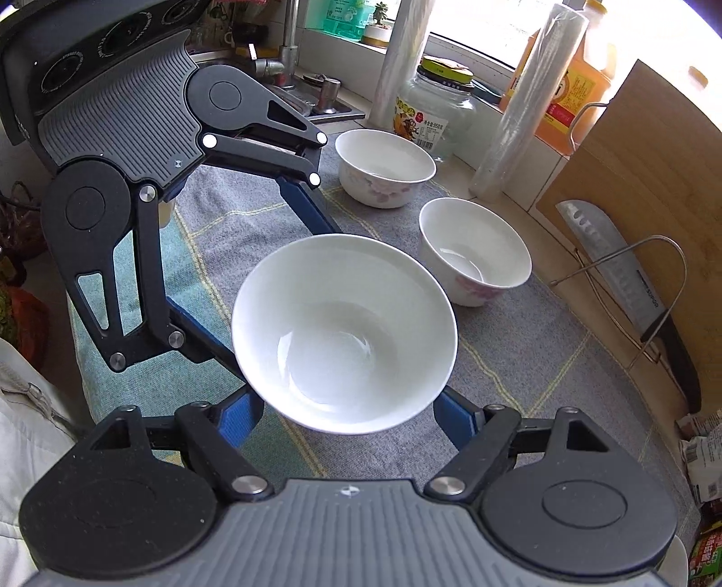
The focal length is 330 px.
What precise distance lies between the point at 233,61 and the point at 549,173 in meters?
0.84

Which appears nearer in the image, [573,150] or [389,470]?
[389,470]

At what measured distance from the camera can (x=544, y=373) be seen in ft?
0.87

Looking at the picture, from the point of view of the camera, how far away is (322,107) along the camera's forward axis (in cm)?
49.3

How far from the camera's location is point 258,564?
0.111ft

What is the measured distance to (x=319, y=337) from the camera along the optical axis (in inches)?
6.98

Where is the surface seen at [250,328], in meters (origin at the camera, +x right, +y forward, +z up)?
(-0.045, 0.146, -0.010)

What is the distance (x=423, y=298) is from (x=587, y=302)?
0.31 meters

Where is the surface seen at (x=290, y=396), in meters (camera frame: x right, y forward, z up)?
(-0.027, 0.145, -0.040)

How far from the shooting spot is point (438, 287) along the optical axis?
0.16m

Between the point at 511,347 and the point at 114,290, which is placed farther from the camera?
the point at 511,347

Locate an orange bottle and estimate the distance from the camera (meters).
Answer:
(573,91), 0.293 meters

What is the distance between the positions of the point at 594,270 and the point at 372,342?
0.30 m

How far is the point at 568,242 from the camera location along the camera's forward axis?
1.302ft

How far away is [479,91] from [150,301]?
20.03 inches

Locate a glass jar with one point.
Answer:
[432,113]

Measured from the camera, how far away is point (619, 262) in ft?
0.89

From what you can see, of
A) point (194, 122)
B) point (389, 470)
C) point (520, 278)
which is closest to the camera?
point (194, 122)

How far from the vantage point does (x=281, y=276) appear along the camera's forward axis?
0.16m
